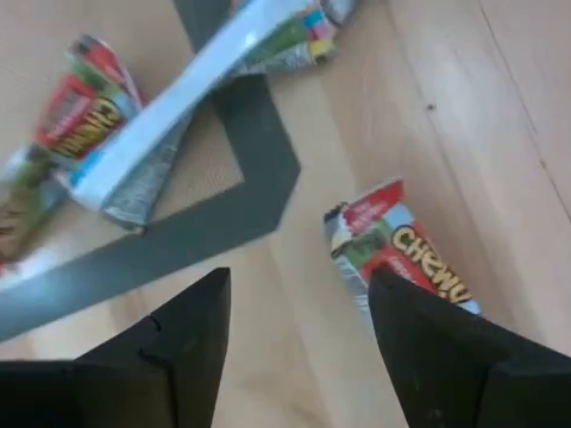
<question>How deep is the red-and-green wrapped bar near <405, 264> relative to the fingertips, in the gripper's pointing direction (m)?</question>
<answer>About 0.025 m.</answer>
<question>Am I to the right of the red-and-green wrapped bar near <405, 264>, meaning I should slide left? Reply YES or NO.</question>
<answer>NO.</answer>
